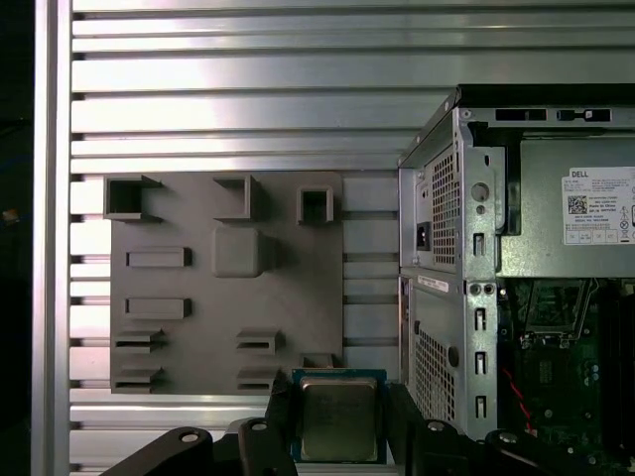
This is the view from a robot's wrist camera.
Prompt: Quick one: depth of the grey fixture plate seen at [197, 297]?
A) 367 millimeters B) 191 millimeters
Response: A) 367 millimeters

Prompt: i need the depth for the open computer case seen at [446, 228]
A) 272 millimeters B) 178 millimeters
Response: A) 272 millimeters

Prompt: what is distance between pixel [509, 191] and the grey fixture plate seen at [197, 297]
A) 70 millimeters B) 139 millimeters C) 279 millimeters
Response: C) 279 millimeters

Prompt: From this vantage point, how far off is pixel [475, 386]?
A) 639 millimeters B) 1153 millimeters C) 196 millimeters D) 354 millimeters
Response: C) 196 millimeters

